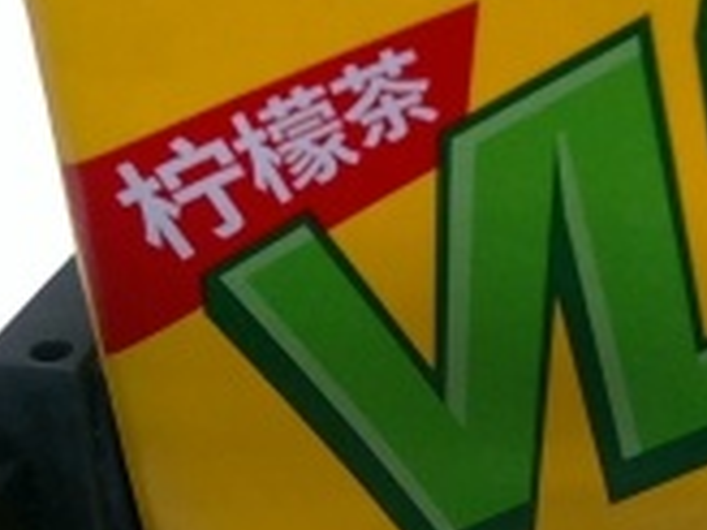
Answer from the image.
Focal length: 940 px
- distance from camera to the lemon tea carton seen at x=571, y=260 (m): 0.059
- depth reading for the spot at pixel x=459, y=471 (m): 0.069
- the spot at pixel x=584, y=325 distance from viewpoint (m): 0.061
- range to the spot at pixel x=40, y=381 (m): 0.073
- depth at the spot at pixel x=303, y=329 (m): 0.063
